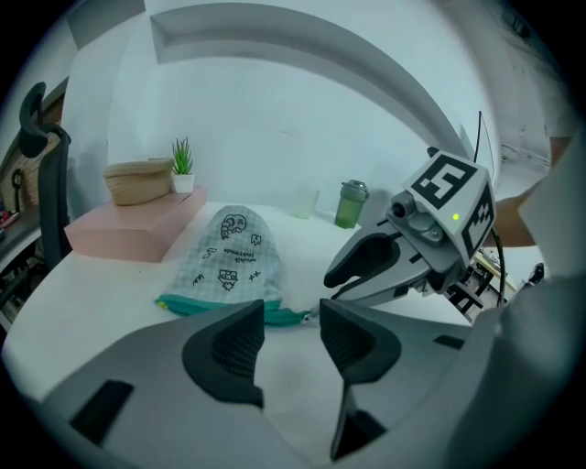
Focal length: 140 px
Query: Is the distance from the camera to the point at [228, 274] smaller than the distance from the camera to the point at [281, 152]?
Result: Yes
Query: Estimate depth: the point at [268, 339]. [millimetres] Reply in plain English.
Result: Looks like 120 mm.
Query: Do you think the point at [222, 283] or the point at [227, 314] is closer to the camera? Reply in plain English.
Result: The point at [227, 314] sits closer.
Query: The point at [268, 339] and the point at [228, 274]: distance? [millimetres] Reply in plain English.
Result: My estimate is 93 mm.
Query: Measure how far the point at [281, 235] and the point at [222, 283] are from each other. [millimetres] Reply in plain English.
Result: They're about 190 mm apart.
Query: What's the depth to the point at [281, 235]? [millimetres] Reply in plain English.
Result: I'd estimate 324 mm.
